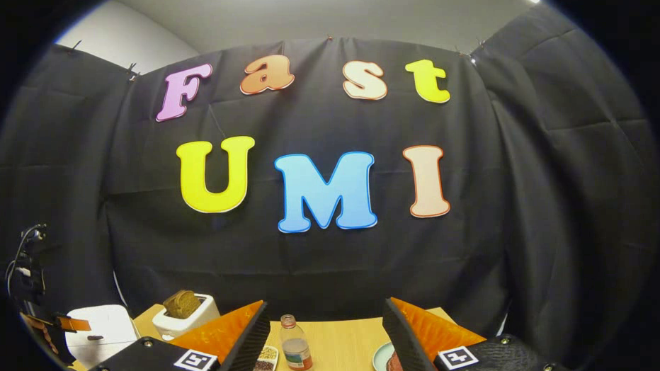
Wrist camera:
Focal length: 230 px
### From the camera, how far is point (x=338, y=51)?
88.5 cm

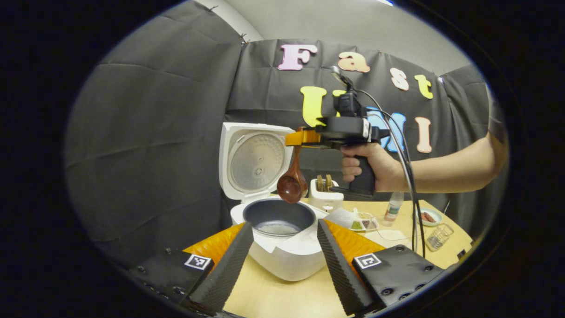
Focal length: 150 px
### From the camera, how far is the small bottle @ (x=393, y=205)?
49.7 cm

